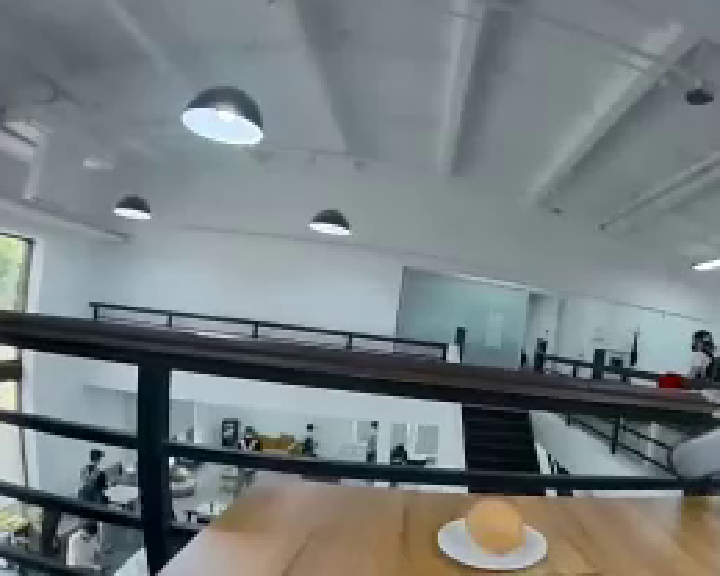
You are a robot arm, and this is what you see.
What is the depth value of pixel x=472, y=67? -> 389.8 centimeters.
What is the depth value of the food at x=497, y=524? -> 46.2 centimeters.
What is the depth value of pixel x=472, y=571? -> 44.6 centimeters.
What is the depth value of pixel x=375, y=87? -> 480.0 centimeters.
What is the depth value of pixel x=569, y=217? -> 605.1 centimeters.
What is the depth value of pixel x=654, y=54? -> 260.6 centimeters.
